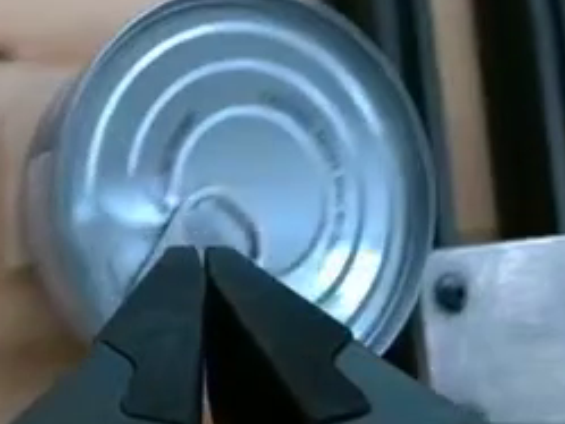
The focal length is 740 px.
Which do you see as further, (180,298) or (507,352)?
(507,352)

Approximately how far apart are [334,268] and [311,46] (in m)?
0.04

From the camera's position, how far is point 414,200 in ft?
0.53

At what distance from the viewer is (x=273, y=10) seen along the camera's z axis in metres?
0.15

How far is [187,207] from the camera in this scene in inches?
5.39

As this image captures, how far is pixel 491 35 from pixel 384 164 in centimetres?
9.0

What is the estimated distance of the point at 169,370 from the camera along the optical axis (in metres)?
0.07

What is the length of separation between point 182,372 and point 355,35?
103 mm

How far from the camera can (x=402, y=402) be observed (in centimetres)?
6.7

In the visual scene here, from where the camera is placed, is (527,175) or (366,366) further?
(527,175)

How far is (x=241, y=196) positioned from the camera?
0.471 feet

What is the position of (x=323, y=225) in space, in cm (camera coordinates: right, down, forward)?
(0.7, 0.2, 15.0)

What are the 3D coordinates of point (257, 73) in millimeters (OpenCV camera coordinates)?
(-5, -27, 145)

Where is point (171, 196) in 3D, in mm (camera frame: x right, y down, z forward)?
(-21, -3, 135)

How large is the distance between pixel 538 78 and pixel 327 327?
163 mm

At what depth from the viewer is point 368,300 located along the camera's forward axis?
15.4 cm

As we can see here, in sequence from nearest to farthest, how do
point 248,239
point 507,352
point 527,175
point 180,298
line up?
point 180,298, point 248,239, point 507,352, point 527,175

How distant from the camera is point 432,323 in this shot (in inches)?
7.26

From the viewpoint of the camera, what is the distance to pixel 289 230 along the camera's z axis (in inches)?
5.79

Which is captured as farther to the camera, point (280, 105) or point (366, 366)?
point (280, 105)

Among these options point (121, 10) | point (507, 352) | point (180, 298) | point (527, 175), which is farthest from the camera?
point (527, 175)

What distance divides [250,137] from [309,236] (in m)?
0.02

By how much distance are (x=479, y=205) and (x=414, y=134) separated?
0.225 feet
